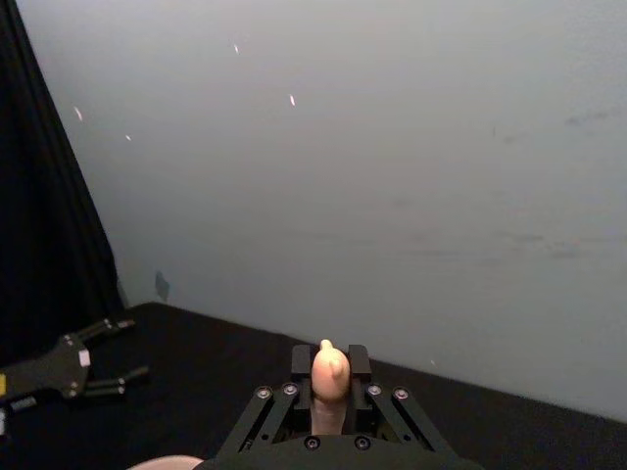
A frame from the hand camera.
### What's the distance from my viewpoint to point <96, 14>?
Maybe 68.7 centimetres.

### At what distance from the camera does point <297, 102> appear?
Approximately 48.3 centimetres.

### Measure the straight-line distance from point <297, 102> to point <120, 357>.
That's roughly 53.6 centimetres.

